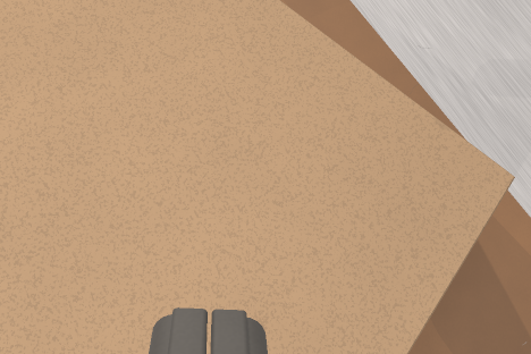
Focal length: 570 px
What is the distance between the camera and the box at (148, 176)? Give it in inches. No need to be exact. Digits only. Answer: 10
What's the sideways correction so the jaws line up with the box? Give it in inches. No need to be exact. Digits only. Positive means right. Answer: -1
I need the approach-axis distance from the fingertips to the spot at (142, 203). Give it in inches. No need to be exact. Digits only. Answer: 5
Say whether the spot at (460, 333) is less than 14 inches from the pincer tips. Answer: yes
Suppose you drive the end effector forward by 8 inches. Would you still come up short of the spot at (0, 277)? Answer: no
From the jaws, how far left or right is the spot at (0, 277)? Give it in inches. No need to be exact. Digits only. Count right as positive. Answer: -3
